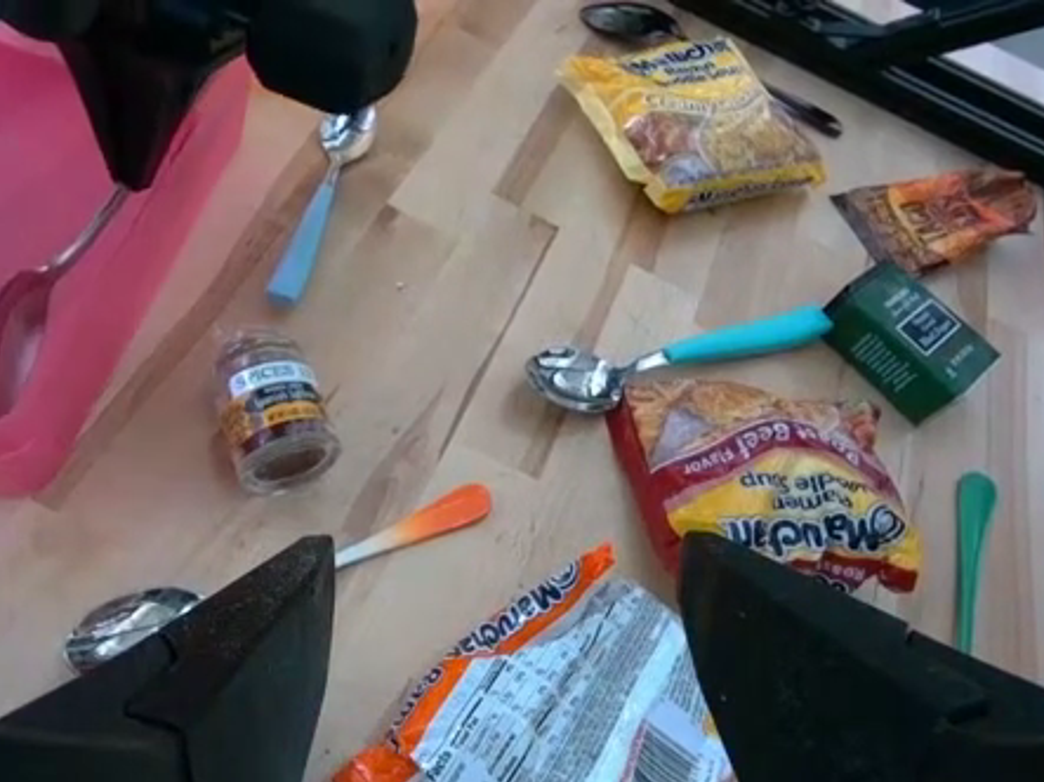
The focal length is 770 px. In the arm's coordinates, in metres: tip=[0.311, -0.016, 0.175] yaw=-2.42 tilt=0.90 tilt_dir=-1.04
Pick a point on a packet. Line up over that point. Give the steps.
Packet: at (552, 745)
Spot straight below the gripper: (344, 748)
Gap right in the image ≈ 0.063 m
Gap up in the image ≈ -0.002 m
Image right, in the arm's axes = (cos(yaw), sin(yaw)) = (cos(-2.42), sin(-2.42)) = (-0.751, -0.661)
Image up, in the arm's axes = (-sin(yaw), cos(yaw)) = (0.661, -0.751)
Move = gap right * image right + gap up * image up = 0.063 * (-0.751, -0.661) + (-0.002) * (0.661, -0.751) = (-0.049, -0.040) m
Target = tip + move = (0.311, -0.016) + (-0.049, -0.040) = (0.262, -0.056) m
Length of the move = sqrt((-0.049)^2 + (-0.040)^2) = 0.063 m
Lined up before moving (within 0.02 m)? 0.063 >= 0.02, so no
